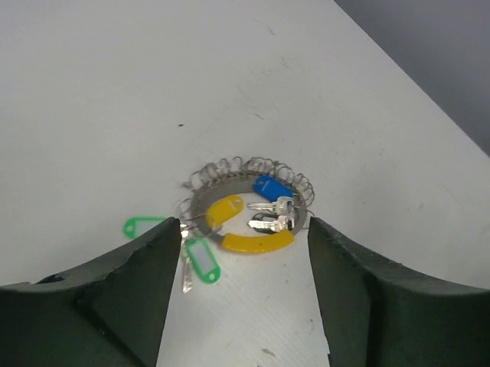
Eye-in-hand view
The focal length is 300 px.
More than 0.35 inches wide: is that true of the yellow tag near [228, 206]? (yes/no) yes
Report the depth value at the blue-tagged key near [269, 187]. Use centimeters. 33.4 centimeters
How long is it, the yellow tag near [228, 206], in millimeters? 43 millimeters
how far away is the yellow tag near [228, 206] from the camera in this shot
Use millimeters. 312 millimeters
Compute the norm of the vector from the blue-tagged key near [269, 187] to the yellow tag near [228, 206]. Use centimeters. 5.3 centimeters
